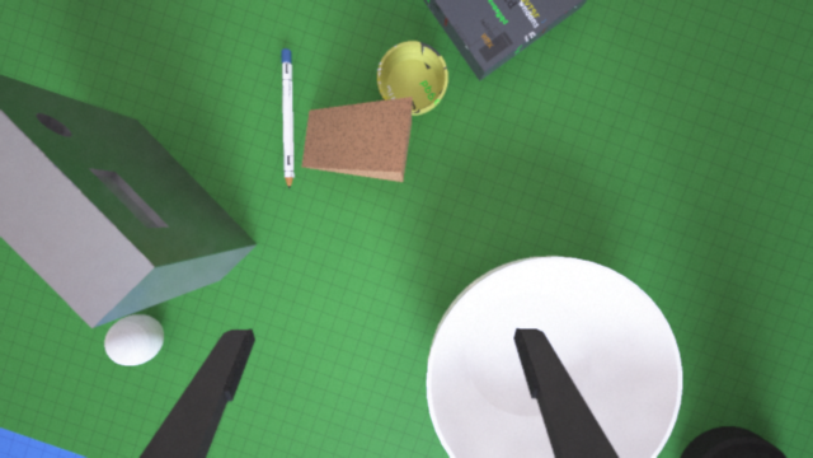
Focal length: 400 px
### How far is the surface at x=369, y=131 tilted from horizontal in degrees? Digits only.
44

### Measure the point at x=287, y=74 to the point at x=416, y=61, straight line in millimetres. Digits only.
106

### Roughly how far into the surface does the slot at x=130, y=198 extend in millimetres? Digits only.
5

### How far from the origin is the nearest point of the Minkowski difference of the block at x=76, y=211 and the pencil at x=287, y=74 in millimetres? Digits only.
53

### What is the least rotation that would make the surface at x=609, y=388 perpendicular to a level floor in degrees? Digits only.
48

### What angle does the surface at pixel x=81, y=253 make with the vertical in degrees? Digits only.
90

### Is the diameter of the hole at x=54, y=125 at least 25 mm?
No

